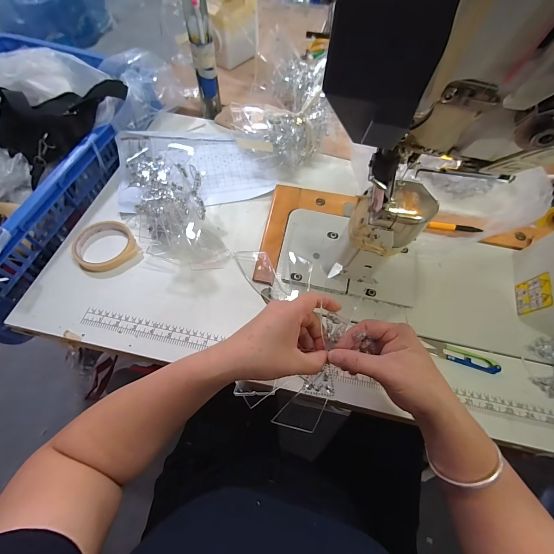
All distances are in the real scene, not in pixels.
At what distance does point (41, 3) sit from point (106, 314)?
224.4 centimetres

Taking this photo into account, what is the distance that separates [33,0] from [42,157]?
1904 millimetres

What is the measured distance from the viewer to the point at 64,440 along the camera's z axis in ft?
0.907

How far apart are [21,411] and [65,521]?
1224 mm

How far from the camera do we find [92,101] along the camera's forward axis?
50.5 centimetres

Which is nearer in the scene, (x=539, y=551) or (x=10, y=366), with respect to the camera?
(x=539, y=551)

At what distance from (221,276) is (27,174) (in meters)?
0.393

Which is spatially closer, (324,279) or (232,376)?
(232,376)

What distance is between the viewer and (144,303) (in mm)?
426

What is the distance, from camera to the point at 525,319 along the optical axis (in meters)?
0.423

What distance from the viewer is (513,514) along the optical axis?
0.246m

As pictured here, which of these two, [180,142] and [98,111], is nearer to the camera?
[98,111]

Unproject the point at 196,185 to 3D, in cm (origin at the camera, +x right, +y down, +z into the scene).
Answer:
(-12.9, -14.7, 46.8)

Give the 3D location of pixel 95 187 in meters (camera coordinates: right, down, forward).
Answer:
(-0.350, -0.172, 0.561)

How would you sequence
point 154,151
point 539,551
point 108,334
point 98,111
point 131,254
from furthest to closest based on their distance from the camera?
point 154,151 > point 98,111 > point 131,254 > point 108,334 > point 539,551

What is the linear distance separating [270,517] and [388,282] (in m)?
0.339

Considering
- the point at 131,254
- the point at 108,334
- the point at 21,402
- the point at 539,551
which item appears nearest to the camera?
the point at 539,551

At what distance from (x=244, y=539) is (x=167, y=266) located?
0.358 metres

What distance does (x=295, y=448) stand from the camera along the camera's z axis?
0.553 meters

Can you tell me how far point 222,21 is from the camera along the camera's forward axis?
0.680 m

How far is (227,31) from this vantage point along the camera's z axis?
27.35 inches

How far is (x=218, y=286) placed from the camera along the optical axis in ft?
1.470

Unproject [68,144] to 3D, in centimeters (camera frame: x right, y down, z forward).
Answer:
(-35.0, -22.3, 48.8)
